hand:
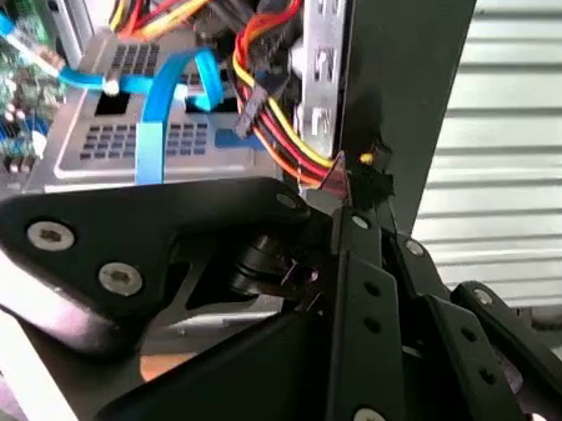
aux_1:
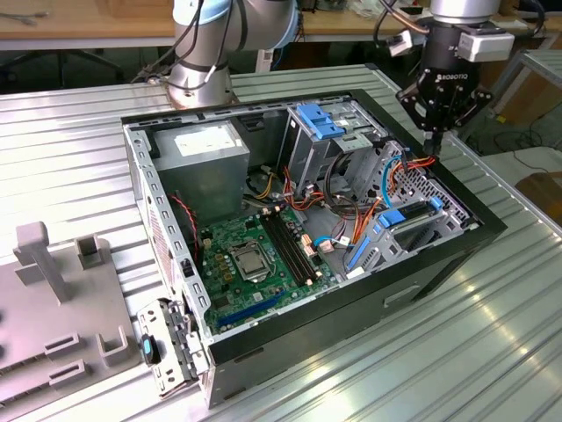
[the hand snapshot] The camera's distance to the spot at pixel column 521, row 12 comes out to 32.7cm.
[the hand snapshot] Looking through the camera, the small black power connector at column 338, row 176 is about 16.7cm away.
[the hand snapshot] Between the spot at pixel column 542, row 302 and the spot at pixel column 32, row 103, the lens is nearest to the spot at pixel column 32, row 103.
